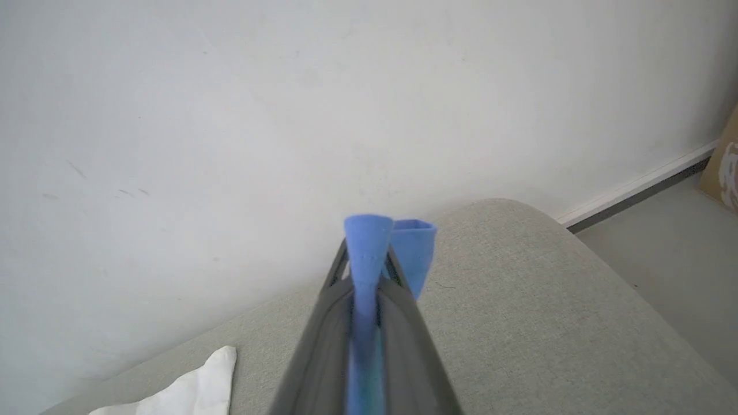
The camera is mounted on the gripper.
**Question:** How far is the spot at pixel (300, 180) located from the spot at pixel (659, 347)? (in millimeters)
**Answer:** 419 millimeters

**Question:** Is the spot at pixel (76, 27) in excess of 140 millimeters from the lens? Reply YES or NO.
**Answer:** YES

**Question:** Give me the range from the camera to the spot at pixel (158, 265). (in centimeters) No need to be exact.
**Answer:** 45 centimeters

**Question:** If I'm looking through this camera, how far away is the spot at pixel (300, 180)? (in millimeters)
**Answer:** 417 millimeters

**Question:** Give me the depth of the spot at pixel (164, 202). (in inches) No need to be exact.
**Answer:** 15 inches

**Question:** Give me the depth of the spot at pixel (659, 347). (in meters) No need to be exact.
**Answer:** 0.22 meters

